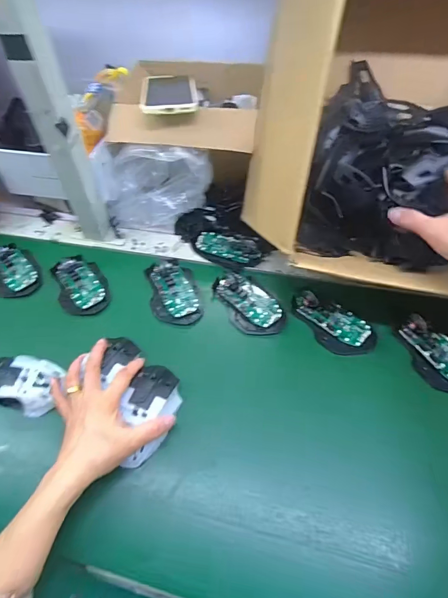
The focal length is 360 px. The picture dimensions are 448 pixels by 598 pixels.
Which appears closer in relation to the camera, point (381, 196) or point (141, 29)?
point (381, 196)

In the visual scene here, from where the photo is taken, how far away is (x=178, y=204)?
55.1cm

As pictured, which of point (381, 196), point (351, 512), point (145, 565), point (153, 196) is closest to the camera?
point (145, 565)

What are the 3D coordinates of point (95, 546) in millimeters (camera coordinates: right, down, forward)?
(-129, 244, 351)

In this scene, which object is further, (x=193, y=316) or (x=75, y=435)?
(x=193, y=316)

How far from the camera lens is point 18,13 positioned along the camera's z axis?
0.33 meters

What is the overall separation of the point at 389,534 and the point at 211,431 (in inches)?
8.35

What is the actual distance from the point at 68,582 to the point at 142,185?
1.683 ft

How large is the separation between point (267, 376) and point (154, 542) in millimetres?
220

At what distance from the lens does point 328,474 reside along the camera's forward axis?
0.44 m

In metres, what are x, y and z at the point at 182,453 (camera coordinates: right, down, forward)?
(-0.050, 0.175, 0.415)

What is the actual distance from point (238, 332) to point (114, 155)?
338mm

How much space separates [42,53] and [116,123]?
16.3cm

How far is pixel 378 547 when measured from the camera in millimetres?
406

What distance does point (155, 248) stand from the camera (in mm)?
586

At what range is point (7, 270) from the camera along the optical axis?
1.763 ft

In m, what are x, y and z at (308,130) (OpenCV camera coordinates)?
(0.082, -0.170, 0.374)

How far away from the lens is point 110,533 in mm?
358

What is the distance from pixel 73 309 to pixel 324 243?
36.3 centimetres

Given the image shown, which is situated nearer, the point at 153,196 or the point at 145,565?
the point at 145,565

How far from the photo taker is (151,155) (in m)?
0.49

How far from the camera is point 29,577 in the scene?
0.31 metres

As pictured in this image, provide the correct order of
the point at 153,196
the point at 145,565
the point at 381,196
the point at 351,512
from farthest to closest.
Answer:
the point at 153,196, the point at 381,196, the point at 351,512, the point at 145,565
